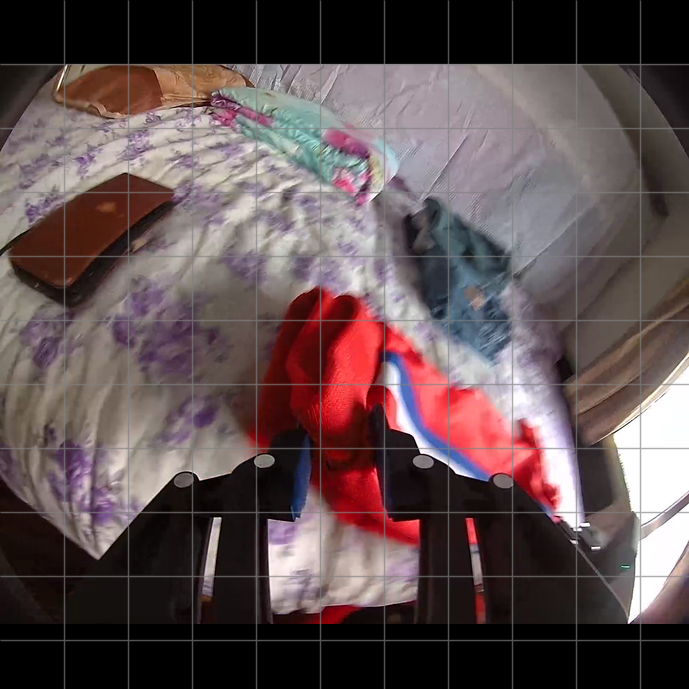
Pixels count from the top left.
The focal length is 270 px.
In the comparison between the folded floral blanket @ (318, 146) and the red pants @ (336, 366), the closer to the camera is the red pants.
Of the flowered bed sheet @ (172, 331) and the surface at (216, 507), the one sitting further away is the flowered bed sheet @ (172, 331).
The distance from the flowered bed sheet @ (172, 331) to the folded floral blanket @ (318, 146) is 18.5 inches.
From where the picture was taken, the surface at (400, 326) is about 12.7 inches away.
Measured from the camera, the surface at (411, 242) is 21.0 inches away.
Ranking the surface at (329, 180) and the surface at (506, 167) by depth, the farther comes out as the surface at (506, 167).
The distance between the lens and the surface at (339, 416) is 4.7 inches.
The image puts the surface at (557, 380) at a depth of 31.6 inches.
